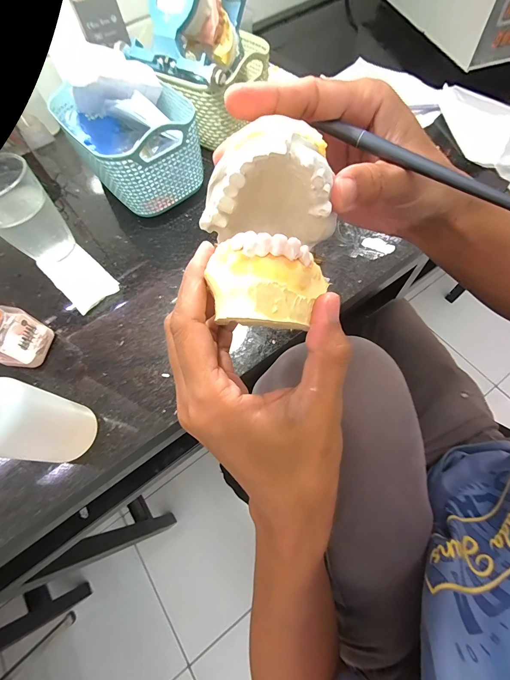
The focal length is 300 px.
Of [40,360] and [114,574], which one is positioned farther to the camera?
[114,574]

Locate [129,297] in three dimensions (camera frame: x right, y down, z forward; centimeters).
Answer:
(-13.4, -4.5, 31.5)

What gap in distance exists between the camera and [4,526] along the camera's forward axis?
0.755ft

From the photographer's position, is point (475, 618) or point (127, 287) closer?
point (475, 618)

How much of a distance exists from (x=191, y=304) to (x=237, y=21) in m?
0.44

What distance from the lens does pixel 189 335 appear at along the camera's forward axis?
13.5 centimetres

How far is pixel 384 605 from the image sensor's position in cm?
26.0

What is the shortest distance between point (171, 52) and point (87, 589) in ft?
3.95

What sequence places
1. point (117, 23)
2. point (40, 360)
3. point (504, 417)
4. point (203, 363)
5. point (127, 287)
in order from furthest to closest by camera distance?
point (504, 417) > point (117, 23) > point (127, 287) > point (40, 360) > point (203, 363)

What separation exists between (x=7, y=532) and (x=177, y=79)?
46.6cm

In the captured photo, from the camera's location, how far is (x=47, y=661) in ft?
2.49

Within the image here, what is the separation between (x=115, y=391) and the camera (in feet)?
0.89

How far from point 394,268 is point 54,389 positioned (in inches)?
13.95

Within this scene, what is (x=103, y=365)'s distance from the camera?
284mm

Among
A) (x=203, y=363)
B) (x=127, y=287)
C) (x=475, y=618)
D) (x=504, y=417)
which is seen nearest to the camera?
(x=203, y=363)

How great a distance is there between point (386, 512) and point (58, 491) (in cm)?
25.0

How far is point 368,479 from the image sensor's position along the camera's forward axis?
0.627 ft

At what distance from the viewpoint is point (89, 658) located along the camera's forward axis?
79.6 centimetres

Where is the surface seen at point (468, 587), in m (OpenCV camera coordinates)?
(0.158, 0.183, 0.220)

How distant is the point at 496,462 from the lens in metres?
0.37

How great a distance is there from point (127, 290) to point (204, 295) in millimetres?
212

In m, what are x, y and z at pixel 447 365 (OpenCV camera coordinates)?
(0.330, 0.043, 0.509)
